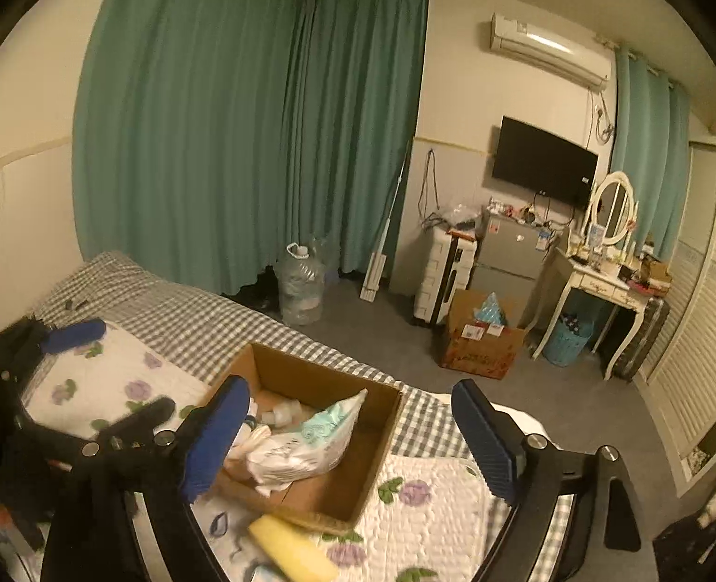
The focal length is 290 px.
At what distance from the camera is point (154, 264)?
1.120 meters

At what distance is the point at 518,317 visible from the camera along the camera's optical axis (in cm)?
160.6

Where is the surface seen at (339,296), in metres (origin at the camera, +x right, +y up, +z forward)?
(-0.129, -0.042, 2.078)

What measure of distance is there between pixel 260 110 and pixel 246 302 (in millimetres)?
1293

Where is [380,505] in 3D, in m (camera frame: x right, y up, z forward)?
(0.032, -0.283, 0.307)

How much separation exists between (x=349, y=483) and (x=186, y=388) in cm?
29.9

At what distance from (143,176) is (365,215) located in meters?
1.531

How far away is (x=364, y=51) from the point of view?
155.7cm

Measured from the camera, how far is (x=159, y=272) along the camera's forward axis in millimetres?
1158

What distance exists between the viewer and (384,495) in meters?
0.319

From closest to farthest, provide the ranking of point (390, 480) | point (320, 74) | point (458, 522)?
point (458, 522) → point (390, 480) → point (320, 74)

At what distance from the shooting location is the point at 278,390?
0.423 m

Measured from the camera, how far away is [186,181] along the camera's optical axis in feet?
3.837

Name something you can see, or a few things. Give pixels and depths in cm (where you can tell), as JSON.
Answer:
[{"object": "dressing table", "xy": [601, 285]}, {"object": "yellow sponge", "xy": [293, 553]}, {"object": "open cardboard box", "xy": [379, 449], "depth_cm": 30.0}, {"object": "water jug", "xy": [300, 285]}, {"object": "floral quilt", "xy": [426, 515], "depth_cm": 28.1}, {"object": "small white roll", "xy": [282, 412], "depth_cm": 38.9}]

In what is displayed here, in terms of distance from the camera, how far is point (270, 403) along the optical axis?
419 mm

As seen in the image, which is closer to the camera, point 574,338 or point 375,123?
point 574,338

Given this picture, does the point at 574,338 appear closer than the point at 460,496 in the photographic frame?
No

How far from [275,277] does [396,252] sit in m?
0.902
